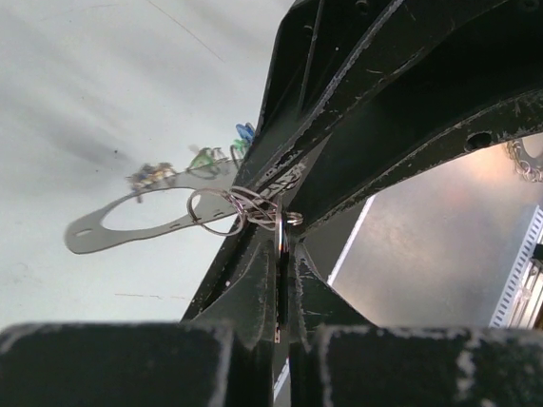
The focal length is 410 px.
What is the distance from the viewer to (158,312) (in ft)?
1.394

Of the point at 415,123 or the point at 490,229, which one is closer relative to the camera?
the point at 415,123

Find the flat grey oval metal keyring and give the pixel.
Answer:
[120, 228]

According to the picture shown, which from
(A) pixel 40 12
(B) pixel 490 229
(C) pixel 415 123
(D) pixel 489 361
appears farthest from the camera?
(B) pixel 490 229

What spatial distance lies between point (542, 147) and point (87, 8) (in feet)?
2.396

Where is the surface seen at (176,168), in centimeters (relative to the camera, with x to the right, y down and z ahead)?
(-9.6, -3.5, 42.0)

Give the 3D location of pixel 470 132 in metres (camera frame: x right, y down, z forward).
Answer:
(0.069, -0.025, 0.139)

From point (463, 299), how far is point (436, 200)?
17.7cm

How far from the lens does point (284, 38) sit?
0.165 m

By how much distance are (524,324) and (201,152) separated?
0.668 m

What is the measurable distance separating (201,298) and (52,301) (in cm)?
14.1

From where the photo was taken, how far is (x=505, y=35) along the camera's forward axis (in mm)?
126

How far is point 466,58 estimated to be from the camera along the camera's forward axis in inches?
5.49

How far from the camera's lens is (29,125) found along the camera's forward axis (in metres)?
0.360

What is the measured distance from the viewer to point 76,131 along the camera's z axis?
37.6cm

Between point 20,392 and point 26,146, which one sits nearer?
point 20,392

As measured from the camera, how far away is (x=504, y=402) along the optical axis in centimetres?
3.0

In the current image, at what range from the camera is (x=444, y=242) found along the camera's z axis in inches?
24.03
